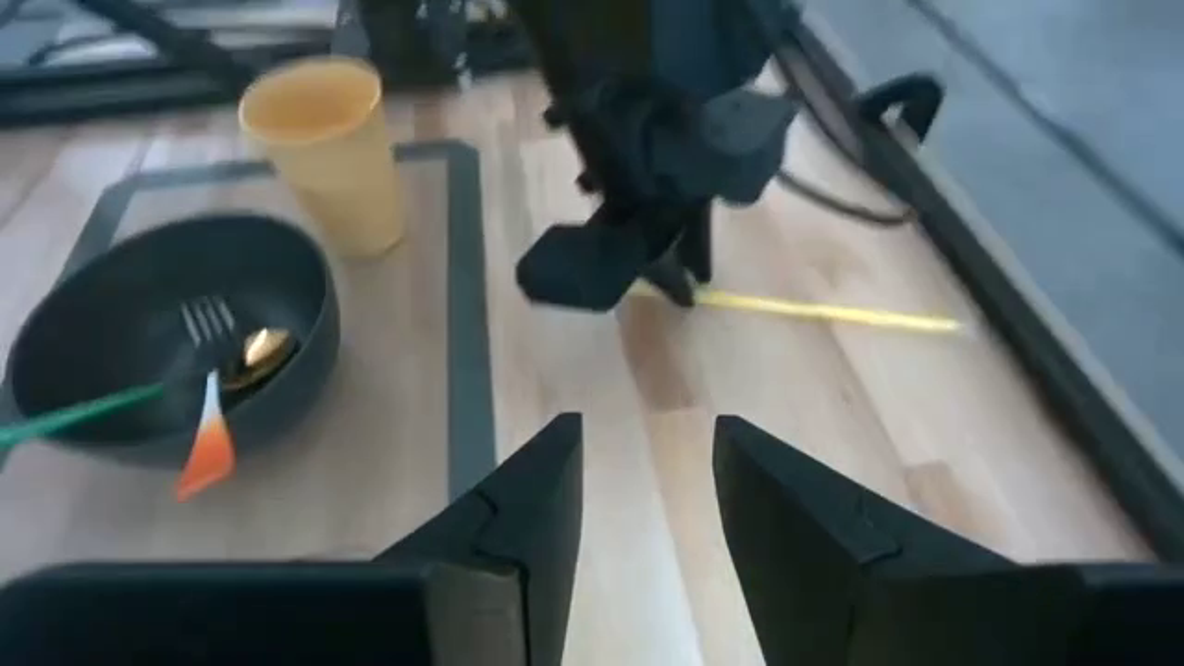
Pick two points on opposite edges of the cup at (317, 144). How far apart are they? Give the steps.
Actual span ≈ 11.8 cm
Opposite edges: (302, 59), (336, 248)
Span in pixels = √((336 - 302)² + (248 - 59)²) = 192 px
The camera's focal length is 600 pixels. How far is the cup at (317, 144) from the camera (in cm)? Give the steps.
Distance from the camera = focal length · actual span / span in pixels = 600 · 11.8 / 192 = 36.9 cm
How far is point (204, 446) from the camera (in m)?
0.233
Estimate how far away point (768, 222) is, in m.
0.427
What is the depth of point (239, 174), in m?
0.475
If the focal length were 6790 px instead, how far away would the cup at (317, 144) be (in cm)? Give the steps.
Distance from the camera = focal length · actual span / span in pixels = 6790 · 11.8 / 192 = 417.3 cm
